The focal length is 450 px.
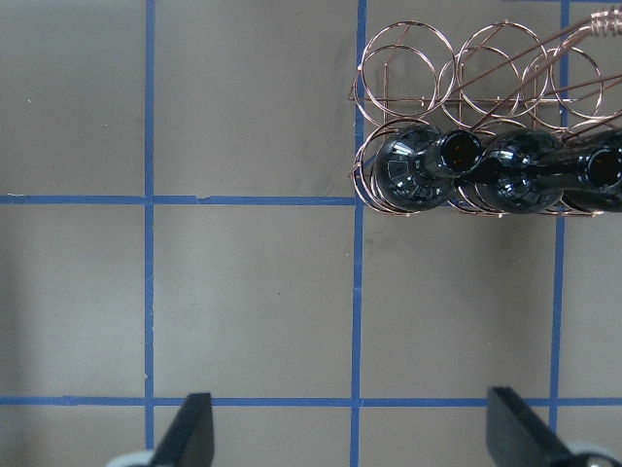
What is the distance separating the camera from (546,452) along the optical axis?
0.11 m

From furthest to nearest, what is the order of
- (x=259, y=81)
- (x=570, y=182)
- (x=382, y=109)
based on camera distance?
(x=259, y=81) > (x=382, y=109) > (x=570, y=182)

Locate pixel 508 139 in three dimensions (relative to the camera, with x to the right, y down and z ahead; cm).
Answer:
(15.5, -7.4, 36.3)

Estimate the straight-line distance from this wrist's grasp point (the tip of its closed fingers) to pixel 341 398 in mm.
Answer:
406

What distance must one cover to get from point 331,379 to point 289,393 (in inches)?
2.12

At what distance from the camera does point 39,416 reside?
1.762 feet

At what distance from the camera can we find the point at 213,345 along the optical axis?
21.06 inches

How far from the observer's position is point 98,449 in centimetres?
54.0

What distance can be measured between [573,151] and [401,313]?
0.29m

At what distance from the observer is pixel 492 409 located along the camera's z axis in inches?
5.55

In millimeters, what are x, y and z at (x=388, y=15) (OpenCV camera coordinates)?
(83, -249, 519)

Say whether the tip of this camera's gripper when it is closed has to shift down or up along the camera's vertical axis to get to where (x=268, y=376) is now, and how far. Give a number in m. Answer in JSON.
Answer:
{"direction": "down", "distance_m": 0.114}

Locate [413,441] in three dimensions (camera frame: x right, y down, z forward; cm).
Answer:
(11.7, 25.5, 54.3)

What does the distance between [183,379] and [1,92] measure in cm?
39.7

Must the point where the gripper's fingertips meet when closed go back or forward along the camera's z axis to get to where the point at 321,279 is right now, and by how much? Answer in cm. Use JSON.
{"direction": "forward", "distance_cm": 37.3}

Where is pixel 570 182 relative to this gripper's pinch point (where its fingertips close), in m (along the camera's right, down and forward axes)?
(0.155, -0.091, 0.132)

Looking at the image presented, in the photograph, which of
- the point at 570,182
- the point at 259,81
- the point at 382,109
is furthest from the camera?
the point at 259,81

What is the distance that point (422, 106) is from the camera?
523 mm

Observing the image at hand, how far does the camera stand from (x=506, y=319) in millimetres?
537

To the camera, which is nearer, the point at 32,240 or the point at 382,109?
the point at 382,109

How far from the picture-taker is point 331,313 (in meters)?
0.54

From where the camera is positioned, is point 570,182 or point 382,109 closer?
point 570,182

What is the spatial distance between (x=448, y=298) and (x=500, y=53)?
0.955 feet

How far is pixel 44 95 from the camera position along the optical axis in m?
0.52

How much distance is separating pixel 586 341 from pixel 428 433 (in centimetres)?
22.1

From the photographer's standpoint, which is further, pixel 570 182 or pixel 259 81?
pixel 259 81

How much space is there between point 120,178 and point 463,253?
413mm
